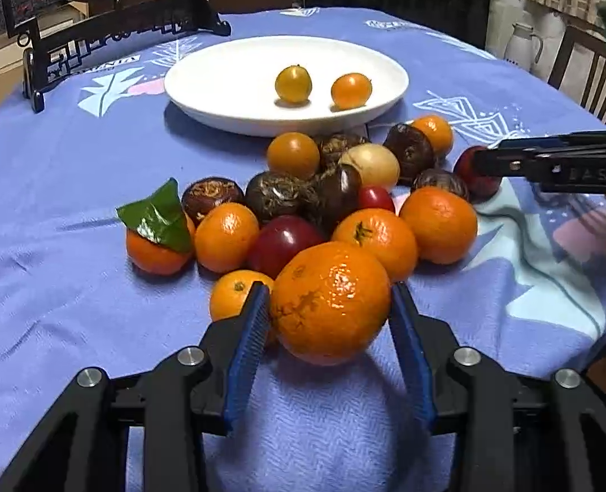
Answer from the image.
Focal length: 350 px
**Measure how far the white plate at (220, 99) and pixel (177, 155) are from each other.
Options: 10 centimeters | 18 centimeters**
10 centimeters

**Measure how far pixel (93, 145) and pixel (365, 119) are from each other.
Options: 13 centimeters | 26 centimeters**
26 centimeters

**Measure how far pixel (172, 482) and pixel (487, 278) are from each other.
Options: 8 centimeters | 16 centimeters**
16 centimeters

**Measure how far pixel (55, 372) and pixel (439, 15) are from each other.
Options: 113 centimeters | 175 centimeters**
175 centimeters

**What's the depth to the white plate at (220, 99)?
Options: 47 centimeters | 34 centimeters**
34 centimeters

